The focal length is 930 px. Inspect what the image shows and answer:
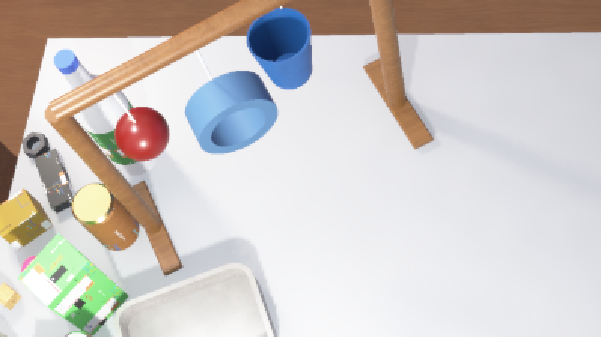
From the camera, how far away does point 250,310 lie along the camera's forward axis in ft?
4.341

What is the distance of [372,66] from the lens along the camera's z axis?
1.442 meters

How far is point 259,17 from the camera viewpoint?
109.0 centimetres

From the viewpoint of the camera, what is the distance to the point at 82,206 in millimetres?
1301

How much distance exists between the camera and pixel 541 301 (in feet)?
4.165

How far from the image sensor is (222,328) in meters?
1.319

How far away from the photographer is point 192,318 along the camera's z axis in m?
1.332

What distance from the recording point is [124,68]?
1.046m

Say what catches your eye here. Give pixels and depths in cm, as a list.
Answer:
- box [20, 218]: 137.9 cm
- cup [282, 42]: 113.9 cm
- ball [142, 134]: 114.2 cm

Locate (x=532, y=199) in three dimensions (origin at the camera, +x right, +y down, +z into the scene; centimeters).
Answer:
(31.3, 4.3, 132.9)
